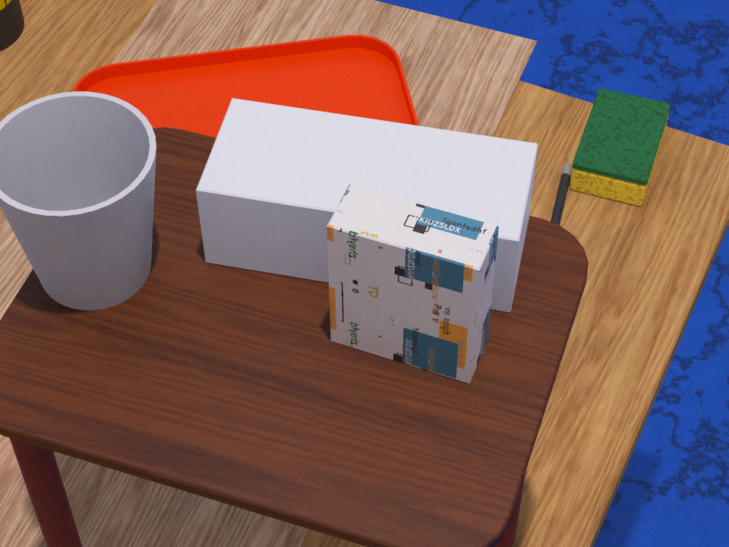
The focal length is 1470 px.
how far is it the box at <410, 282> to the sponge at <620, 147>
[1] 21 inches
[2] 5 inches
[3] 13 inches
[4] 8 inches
1
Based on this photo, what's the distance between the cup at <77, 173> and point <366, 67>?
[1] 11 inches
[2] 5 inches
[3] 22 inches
3
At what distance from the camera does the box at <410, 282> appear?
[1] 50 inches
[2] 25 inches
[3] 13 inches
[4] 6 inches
2
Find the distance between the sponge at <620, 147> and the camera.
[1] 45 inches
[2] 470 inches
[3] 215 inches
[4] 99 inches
1
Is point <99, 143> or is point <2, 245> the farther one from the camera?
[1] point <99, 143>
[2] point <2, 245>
2
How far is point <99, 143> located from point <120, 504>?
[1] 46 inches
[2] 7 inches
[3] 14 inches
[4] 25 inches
3
